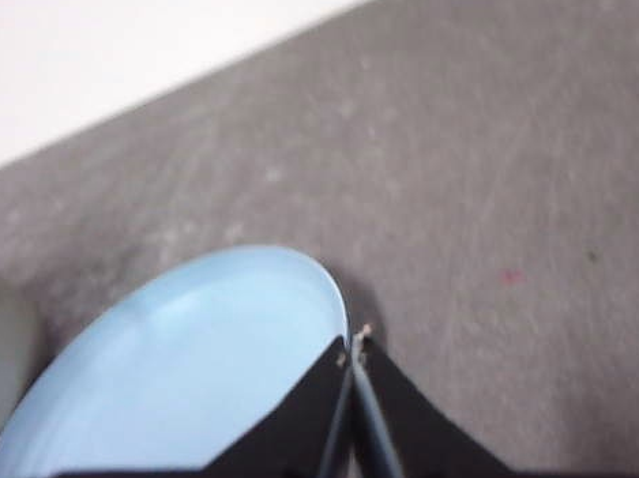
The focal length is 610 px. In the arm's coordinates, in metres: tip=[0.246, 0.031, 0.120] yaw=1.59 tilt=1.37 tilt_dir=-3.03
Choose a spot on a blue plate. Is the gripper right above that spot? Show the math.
Blue plate: pixel (165, 386)
Going straight down, the gripper lands: below the image
Gap right in the image ≈ -0.156 m
Gap up in the image ≈ 0.135 m
Image right, in the arm's axes = (cos(yaw), sin(yaw)) = (cos(1.59), sin(1.59)) = (-0.019, 1.000)
Image up, in the arm's axes = (-sin(yaw), cos(yaw)) = (-1.000, -0.019)
Move = gap right × image right + gap up × image up = -0.156 × (-0.019, 1.000) + 0.135 × (-1.000, -0.019) = (-0.132, -0.159) m
New position = tip + move = (0.246, 0.031) + (-0.132, -0.159) = (0.114, -0.128) m
Distance to move = √((-0.132)² + (-0.159)²) = 0.207 m
Lined up (within 0.02 m)? 0.207 ≥ 0.02, so no
